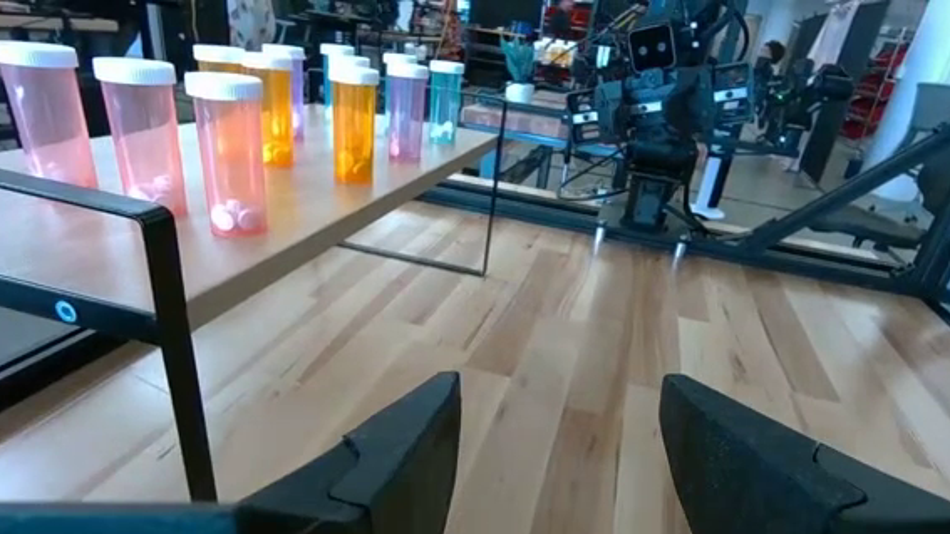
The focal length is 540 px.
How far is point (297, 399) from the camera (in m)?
0.36
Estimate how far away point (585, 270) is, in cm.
62.7
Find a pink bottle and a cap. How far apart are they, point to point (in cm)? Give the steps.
Pink bottle: at (136, 81), depth: about 20.1 cm
Cap: at (213, 86), depth: about 20.0 cm
Difference across the image: about 3.0 cm
Depth difference = 20.1 - 20.0 = 0.1 cm
Distance = sqrt(difference across the image^2 + depth difference^2) = sqrt(3.0^2 + 0.1^2) = 3.0 cm
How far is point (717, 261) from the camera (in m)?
0.71
